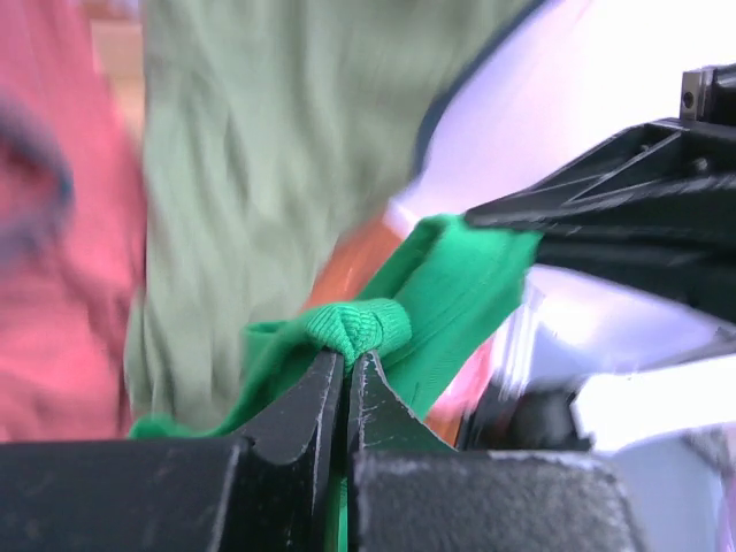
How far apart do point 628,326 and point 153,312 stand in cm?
68.5

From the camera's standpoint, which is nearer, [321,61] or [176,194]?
[176,194]

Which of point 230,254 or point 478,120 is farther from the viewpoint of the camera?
point 478,120

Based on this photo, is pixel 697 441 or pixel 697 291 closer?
pixel 697 291

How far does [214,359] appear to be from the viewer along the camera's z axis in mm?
359

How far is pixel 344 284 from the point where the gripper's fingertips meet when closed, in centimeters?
40.1

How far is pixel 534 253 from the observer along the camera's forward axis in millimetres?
168

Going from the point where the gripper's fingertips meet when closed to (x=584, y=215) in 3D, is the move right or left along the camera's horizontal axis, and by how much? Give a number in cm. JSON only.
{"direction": "right", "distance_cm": 8.0}

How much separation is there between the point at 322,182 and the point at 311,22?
0.153 meters

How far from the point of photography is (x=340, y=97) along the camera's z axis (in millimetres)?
446

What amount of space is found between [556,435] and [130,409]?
1.194ft

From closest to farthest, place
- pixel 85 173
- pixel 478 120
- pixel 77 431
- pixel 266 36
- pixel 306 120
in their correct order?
pixel 77 431 < pixel 85 173 < pixel 266 36 < pixel 306 120 < pixel 478 120

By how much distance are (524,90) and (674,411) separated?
387 millimetres

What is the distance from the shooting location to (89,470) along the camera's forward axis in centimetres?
3.3

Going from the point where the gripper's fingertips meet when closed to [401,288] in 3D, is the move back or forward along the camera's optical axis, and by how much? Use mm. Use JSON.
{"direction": "forward", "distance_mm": 36}

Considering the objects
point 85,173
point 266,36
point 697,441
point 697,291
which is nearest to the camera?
point 697,291

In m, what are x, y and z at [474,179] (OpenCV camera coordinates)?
(0.142, -0.143, 0.644)

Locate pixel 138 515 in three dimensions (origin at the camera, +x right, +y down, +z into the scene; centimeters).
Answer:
(-2.0, 2.0, 3.8)

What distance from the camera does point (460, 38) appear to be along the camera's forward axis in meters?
0.396

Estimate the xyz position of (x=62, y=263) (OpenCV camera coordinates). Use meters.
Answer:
(-0.216, -0.011, 0.306)

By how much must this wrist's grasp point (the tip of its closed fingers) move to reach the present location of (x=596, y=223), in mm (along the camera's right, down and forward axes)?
(84, -44, 4)

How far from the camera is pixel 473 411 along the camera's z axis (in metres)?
0.546

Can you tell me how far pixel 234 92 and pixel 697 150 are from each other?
1.183 feet

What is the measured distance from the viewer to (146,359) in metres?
0.332

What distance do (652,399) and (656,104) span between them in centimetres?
32.9

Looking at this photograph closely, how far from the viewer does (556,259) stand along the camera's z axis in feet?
0.543

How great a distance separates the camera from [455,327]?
16.2 centimetres
